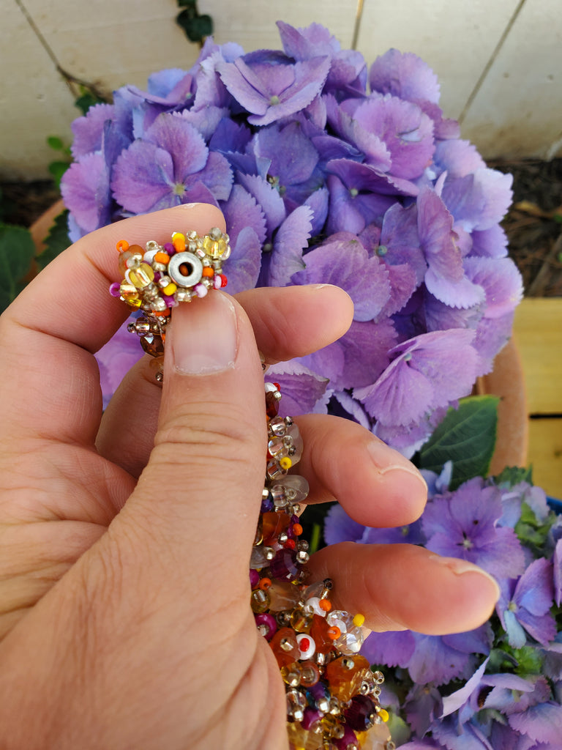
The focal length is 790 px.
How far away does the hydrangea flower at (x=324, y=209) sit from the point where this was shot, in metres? 0.253 metres.
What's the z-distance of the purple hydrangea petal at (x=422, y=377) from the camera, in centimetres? 25.5 centimetres.
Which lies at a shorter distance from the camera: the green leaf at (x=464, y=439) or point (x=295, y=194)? Point (x=295, y=194).
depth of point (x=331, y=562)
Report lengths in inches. 10.4 inches.
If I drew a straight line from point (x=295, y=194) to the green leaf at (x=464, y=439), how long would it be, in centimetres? 13.9 centimetres.
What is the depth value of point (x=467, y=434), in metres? 0.337 metres.
